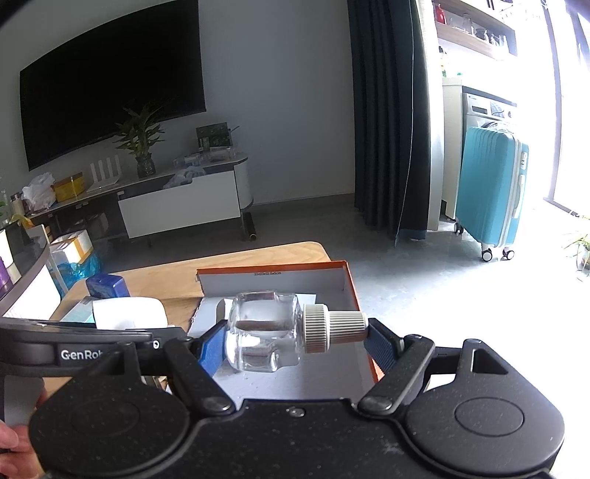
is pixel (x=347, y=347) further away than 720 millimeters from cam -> no
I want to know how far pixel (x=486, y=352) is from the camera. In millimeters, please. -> approximately 73 millimeters
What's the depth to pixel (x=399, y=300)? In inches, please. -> approximately 38.5 inches
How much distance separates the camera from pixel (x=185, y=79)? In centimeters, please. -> approximately 123.5 centimeters
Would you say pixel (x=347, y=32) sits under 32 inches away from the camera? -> no
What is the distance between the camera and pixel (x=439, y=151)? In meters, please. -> approximately 1.166 meters
